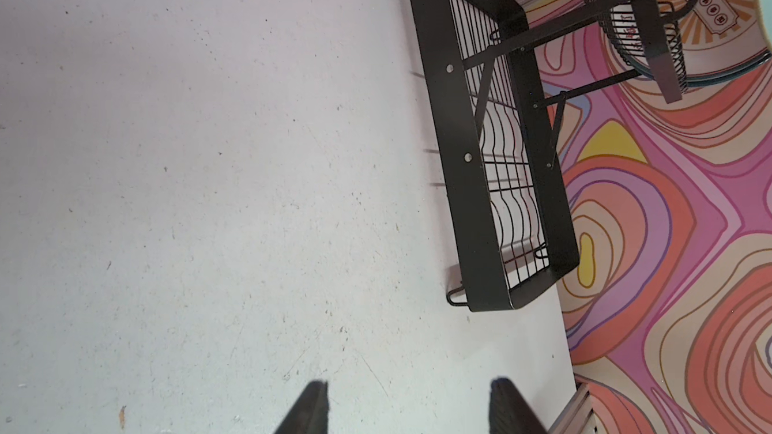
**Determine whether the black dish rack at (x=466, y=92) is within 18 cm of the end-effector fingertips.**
nope

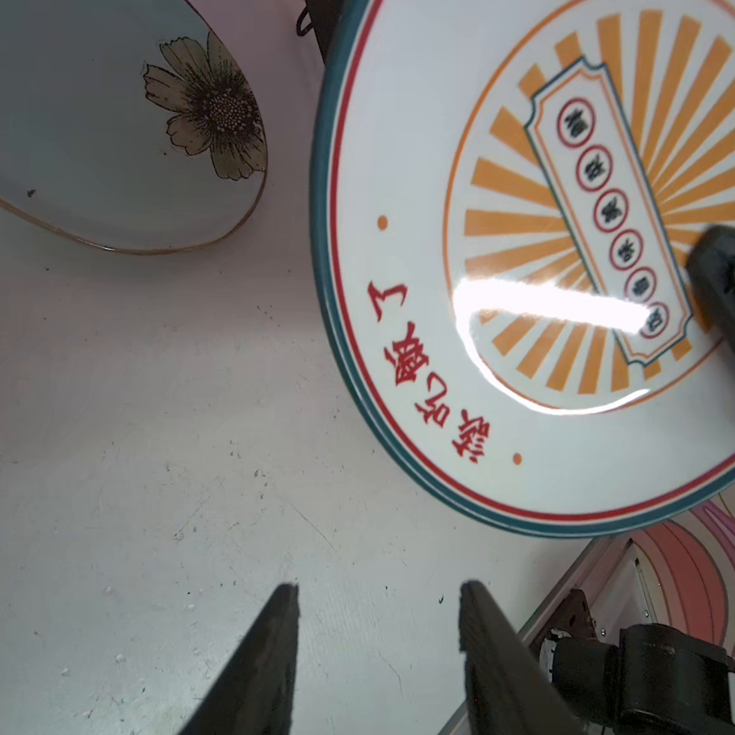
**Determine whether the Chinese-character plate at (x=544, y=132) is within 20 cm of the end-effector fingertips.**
yep

